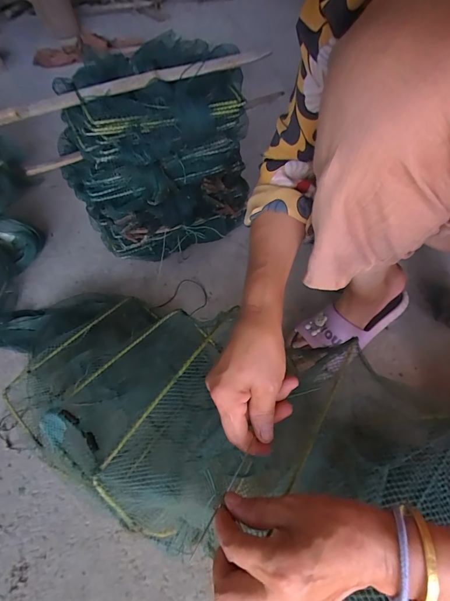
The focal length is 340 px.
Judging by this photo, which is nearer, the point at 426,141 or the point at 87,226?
the point at 426,141

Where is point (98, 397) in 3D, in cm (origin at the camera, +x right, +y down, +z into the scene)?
(-20.4, 15.6, 54.3)

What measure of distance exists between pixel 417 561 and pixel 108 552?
388 mm

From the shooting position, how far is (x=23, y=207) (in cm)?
76.8

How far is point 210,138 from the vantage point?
1.917 ft

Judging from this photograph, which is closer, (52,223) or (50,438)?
(50,438)

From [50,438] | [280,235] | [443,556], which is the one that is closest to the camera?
[443,556]

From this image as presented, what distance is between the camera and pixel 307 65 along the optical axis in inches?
10.82

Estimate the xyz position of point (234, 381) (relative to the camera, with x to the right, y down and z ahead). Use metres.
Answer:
(0.008, 0.068, 0.283)

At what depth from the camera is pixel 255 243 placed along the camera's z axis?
34.8 centimetres

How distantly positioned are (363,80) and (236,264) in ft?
1.738

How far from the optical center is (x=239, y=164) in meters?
0.667

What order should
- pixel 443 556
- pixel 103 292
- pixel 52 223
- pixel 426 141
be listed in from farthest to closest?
pixel 52 223
pixel 103 292
pixel 443 556
pixel 426 141

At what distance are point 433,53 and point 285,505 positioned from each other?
0.285 meters

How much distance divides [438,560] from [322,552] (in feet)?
0.237

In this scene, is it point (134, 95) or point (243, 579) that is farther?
point (134, 95)

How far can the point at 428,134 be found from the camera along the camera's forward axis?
0.595ft

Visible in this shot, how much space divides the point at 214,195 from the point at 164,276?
0.195 m

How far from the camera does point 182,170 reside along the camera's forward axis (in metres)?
0.597

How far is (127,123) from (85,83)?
9.7 centimetres

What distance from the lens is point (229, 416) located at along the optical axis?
0.288 metres

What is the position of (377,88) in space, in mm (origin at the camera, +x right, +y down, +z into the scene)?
(81, -113, 179)

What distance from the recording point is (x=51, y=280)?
707 millimetres
